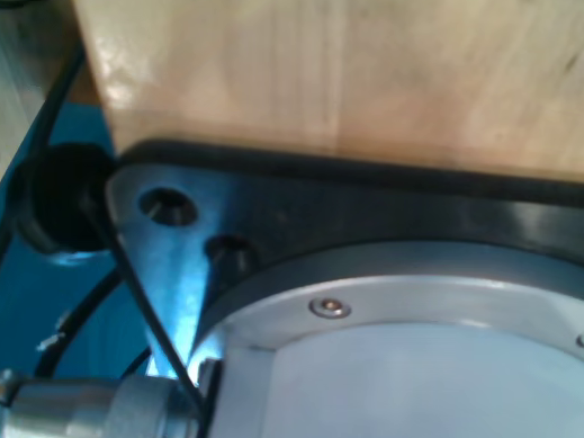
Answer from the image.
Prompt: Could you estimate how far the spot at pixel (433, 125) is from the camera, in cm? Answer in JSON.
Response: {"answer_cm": 12.3}

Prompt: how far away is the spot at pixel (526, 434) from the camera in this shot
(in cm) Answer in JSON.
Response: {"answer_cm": 12.0}

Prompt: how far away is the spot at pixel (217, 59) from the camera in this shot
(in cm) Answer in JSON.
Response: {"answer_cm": 11.8}

